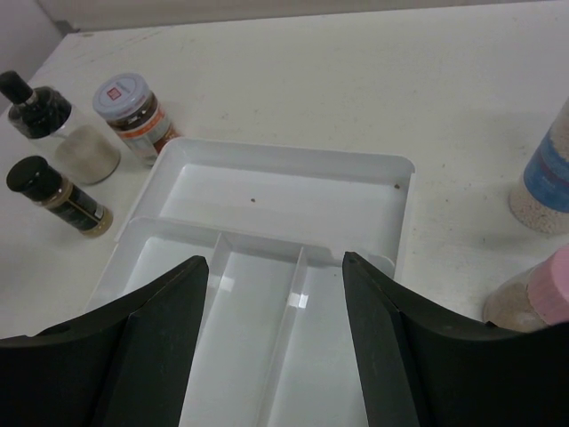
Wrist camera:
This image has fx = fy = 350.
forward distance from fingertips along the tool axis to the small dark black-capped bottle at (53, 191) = 15.6 centimetres
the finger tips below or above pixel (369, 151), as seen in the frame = Below
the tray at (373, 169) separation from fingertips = 22.2 centimetres
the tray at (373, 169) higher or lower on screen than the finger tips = Higher
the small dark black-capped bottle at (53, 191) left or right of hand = Left
